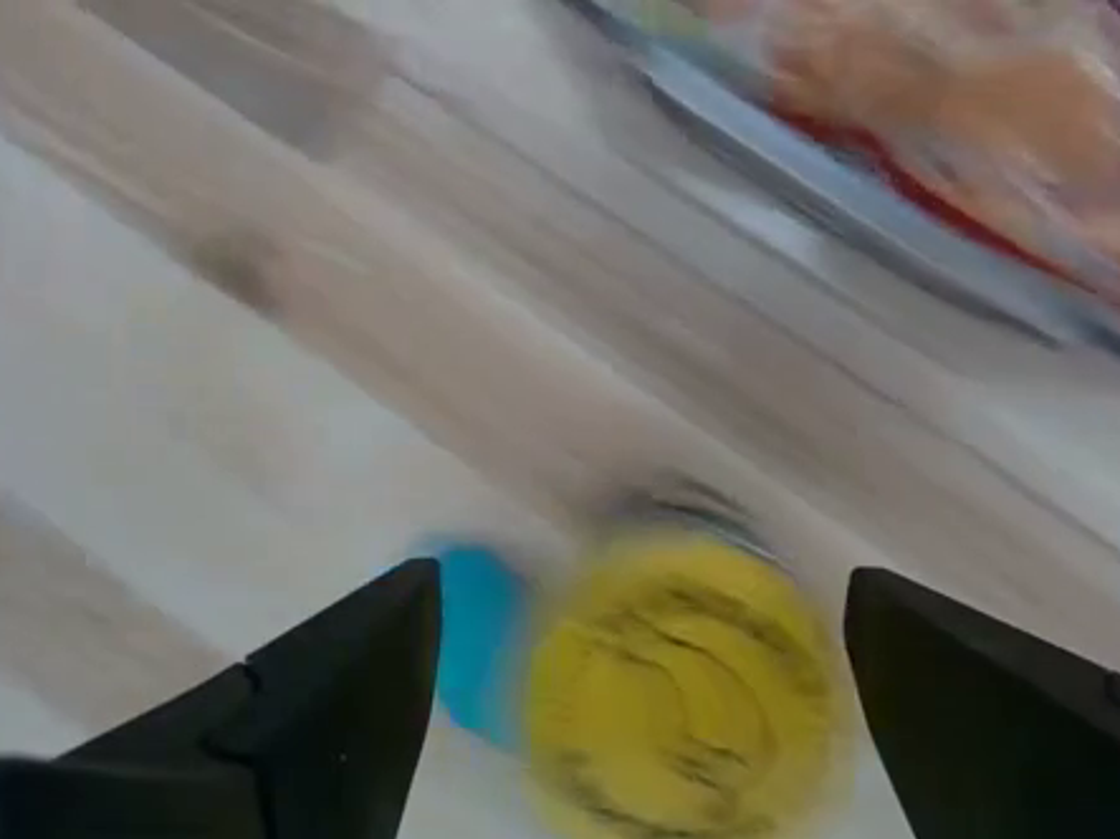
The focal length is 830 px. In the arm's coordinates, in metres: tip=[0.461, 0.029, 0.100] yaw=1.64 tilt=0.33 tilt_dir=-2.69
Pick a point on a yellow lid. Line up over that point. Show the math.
Yellow lid: pixel (678, 708)
Where the gripper would land: (652, 595)
Offset right in the picture ≈ 0.004 m
Offset up in the picture ≈ -0.015 m
Picture right, in the arm's axes = (cos(yaw), sin(yaw)) = (cos(1.64), sin(1.64)) = (-0.069, 0.998)
Picture up, in the arm's axes = (-sin(yaw), cos(yaw)) = (-0.998, -0.069)
Move = offset right * picture right + offset up * picture up = 0.004 * (-0.069, 0.998) + (-0.015) * (-0.998, -0.069) = (0.015, 0.005) m
Goal = tip + move = (0.461, 0.029) + (0.015, 0.005) = (0.476, 0.034) m
Length of the move = sqrt(0.015^2 + 0.005^2) = 0.016 m
Lined up already (within 0.02 m)? 0.016 < 0.02, so yes
